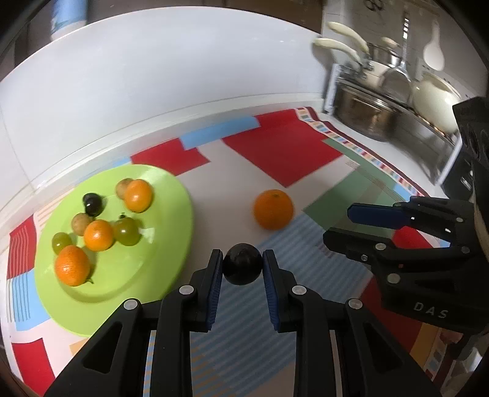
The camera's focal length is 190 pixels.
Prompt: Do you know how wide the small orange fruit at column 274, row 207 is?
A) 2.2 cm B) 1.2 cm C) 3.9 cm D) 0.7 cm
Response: C) 3.9 cm

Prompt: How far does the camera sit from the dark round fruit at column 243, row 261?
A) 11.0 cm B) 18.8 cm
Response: A) 11.0 cm

